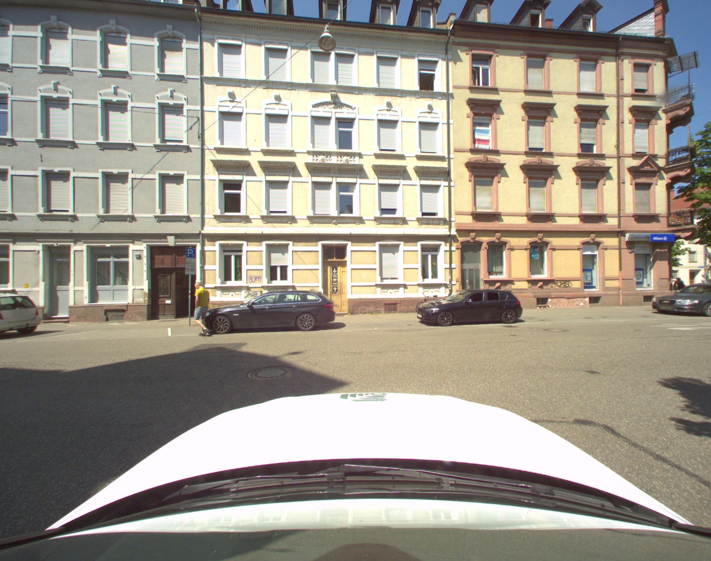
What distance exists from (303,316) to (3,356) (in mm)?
7591

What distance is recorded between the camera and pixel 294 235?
15221 mm

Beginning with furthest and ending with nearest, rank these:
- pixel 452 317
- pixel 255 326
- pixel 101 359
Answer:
pixel 452 317 > pixel 255 326 > pixel 101 359

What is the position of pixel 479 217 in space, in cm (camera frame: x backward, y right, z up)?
(-1636, 713, 353)

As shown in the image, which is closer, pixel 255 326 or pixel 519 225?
pixel 255 326

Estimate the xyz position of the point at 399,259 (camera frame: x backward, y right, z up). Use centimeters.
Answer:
(-1590, 245, 117)

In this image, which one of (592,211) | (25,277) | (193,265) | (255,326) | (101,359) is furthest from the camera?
(592,211)

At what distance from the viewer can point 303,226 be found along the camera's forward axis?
1539 cm

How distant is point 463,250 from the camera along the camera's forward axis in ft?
53.9

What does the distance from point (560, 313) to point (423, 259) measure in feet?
23.8

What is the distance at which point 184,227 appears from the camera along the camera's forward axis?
1479 centimetres

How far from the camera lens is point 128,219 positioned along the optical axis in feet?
47.6

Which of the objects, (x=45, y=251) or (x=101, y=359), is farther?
(x=45, y=251)

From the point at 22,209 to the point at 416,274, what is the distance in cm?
1978

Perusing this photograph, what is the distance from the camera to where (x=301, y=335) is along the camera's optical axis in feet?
30.7

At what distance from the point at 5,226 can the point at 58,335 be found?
26.1ft

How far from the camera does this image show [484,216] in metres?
16.4

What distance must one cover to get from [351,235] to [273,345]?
30.0ft

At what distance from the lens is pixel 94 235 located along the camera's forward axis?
1435 centimetres

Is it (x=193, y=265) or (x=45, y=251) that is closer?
(x=193, y=265)

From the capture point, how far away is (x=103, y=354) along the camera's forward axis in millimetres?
7118

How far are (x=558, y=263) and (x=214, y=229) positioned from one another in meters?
19.3

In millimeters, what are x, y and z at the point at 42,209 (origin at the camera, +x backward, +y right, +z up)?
(-14223, -15223, 3381)
